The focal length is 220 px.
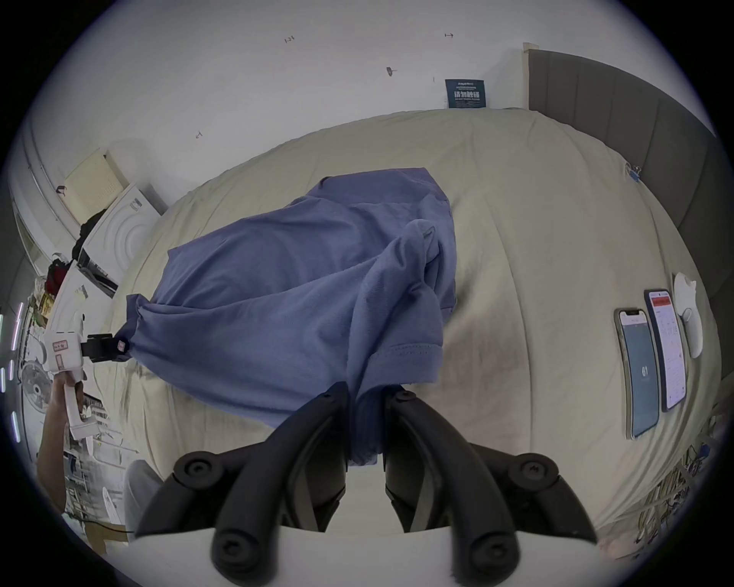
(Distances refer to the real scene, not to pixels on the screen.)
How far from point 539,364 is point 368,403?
15.9 centimetres

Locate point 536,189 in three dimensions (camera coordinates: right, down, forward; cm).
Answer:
(26.1, -16.1, 24.1)

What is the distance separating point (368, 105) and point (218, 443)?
1.11 meters

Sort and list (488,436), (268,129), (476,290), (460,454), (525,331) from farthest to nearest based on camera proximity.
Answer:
1. (268,129)
2. (476,290)
3. (525,331)
4. (488,436)
5. (460,454)

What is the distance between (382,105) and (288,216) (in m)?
0.82

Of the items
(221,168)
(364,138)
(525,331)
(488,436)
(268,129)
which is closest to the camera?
(488,436)

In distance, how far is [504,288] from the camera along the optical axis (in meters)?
0.19

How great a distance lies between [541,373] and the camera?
0.14 meters

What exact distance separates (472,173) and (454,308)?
0.25 m

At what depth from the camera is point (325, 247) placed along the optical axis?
0.24 metres

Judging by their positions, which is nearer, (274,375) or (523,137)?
(274,375)

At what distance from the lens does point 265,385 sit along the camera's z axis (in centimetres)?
17.8

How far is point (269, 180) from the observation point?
481 millimetres

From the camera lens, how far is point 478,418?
0.14 m

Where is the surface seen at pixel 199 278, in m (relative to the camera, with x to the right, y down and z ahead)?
(-0.246, -0.023, 0.257)

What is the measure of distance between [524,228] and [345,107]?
2.979ft

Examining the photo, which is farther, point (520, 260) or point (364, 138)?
point (364, 138)

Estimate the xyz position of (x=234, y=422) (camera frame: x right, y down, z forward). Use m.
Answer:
(-0.148, 0.144, 0.185)

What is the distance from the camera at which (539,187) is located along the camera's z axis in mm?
242

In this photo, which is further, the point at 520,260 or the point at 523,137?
the point at 523,137

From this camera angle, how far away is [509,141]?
33.3 centimetres

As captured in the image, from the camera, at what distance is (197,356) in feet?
0.65

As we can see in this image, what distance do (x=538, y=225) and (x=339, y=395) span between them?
0.29 m
